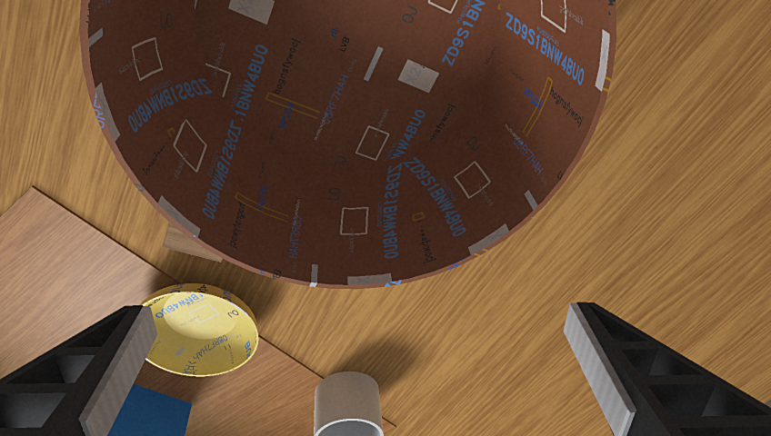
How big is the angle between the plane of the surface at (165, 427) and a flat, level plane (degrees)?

90°

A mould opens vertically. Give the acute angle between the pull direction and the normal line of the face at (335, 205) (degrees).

74°

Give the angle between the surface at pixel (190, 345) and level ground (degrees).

32°

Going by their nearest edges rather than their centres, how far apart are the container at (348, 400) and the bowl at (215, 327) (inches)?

3.1 inches

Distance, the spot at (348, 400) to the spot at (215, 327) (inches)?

4.8 inches

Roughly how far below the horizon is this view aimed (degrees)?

54°

